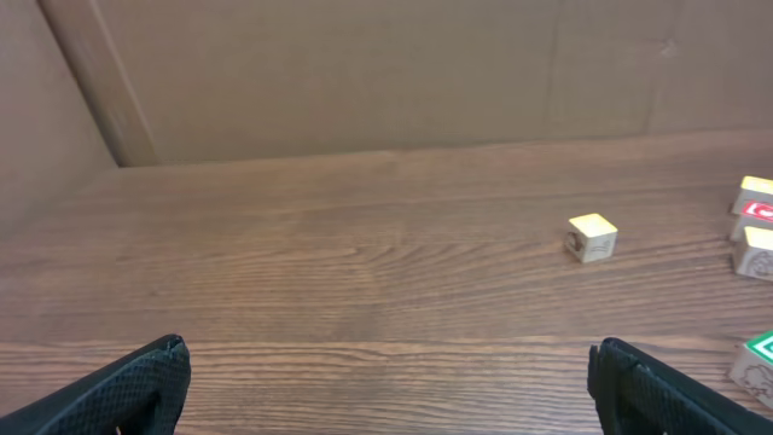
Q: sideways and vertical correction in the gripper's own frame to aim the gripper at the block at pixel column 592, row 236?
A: 0.178 metres right and 0.091 metres down
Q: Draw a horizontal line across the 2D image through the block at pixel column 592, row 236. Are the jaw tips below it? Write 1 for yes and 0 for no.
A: 1
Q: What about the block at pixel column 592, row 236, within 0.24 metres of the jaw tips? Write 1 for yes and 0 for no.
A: 0
